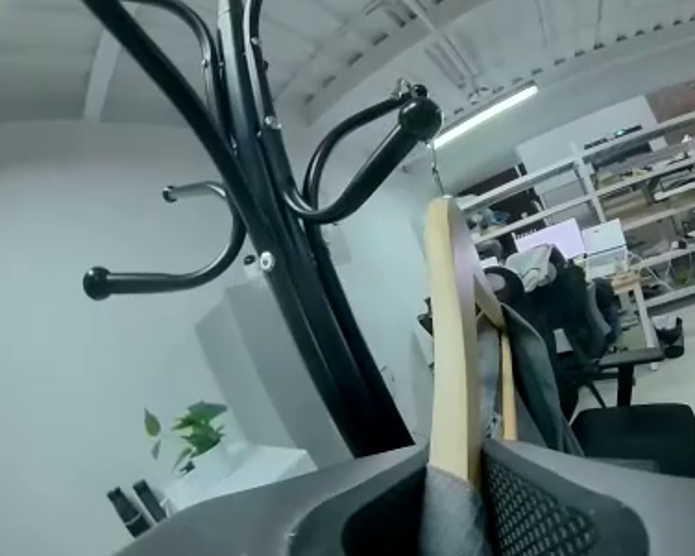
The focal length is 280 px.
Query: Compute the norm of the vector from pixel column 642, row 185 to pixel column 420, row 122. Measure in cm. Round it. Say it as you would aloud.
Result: Three hundred five centimetres.
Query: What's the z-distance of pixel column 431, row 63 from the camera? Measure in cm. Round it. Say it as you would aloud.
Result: One hundred eighty-six centimetres.
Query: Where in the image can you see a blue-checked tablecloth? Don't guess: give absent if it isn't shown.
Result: absent
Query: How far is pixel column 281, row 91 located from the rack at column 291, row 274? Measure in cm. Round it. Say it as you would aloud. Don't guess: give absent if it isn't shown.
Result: Two hundred nineteen centimetres.
